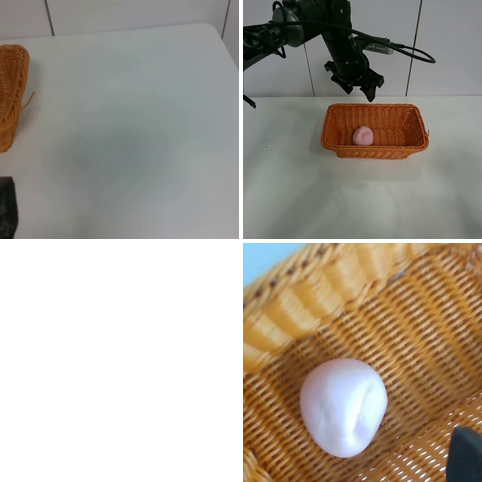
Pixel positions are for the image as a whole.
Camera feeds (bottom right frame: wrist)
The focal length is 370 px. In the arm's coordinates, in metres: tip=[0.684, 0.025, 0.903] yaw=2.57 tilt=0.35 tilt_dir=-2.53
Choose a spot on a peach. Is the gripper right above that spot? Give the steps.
Peach: at (344, 407)
Spot straight below the gripper: (314, 395)
Offset right in the image ≈ 0.019 m
Offset up in the image ≈ -0.007 m
Image right, in the arm's axes = (cos(yaw), sin(yaw)) = (cos(2.57), sin(2.57)) = (-0.841, 0.541)
Image up, in the arm's axes = (-sin(yaw), cos(yaw)) = (-0.541, -0.841)
Move = offset right × image right + offset up × image up = 0.019 × (-0.841, 0.541) + (-0.007) × (-0.541, -0.841) = (-0.012, 0.016) m
Target = tip + move = (0.684, 0.025) + (-0.012, 0.016) = (0.672, 0.041) m
Length of the move = √((-0.012)² + 0.016²) = 0.02000 m
Lined up (within 0.02 m)? 0.02000 ≥ 0.02, so no
